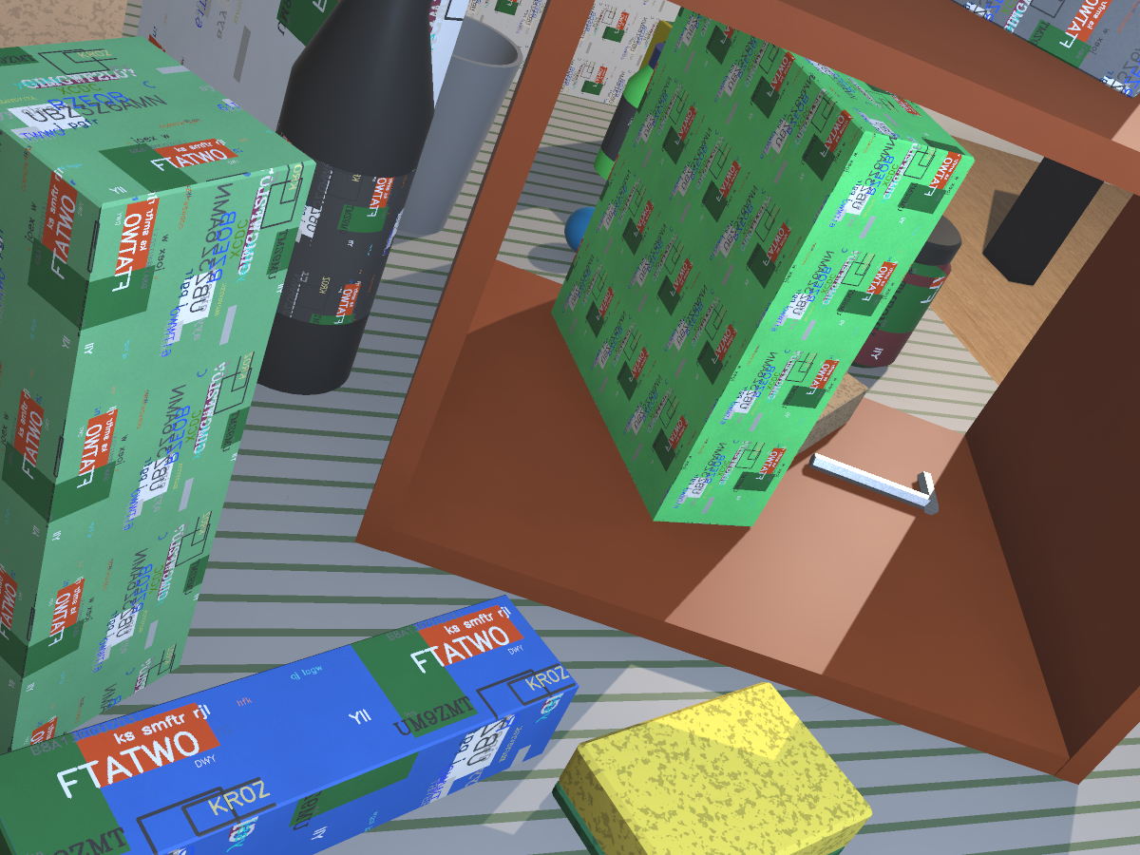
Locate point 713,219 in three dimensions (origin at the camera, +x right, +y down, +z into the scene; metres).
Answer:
(0.063, -0.091, 0.538)

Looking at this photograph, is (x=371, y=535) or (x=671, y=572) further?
(x=671, y=572)

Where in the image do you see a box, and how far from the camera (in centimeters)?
(744,261), 51.5 centimeters

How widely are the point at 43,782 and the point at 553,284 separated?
0.435 meters

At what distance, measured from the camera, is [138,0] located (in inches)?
32.69

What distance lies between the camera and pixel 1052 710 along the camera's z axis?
0.562 meters

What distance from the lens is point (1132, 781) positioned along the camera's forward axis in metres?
0.563

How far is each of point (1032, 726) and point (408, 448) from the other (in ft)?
0.998

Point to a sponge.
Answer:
(712, 784)

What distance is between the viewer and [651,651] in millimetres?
514

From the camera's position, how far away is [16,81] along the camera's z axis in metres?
0.290

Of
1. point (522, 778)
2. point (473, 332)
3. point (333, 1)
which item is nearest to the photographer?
point (522, 778)

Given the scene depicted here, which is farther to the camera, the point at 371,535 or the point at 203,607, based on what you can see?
the point at 371,535

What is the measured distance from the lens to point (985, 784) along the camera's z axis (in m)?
0.525

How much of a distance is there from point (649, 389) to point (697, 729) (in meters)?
0.180

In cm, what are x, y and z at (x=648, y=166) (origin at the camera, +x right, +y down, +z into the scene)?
(3.8, -12.6, 59.4)

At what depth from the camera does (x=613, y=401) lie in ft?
1.987

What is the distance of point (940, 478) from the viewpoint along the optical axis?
692 millimetres

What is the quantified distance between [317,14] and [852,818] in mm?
427
